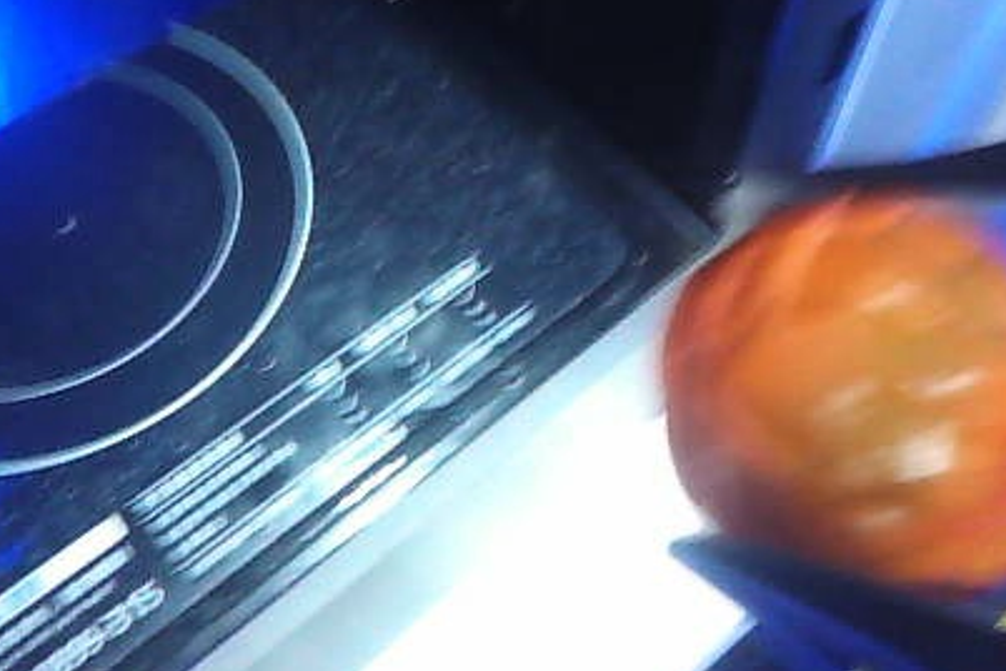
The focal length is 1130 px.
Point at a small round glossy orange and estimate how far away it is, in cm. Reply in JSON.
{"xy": [884, 411], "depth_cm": 18.1}
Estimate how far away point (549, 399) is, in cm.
32.7
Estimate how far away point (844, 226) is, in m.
0.200
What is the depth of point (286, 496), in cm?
30.0
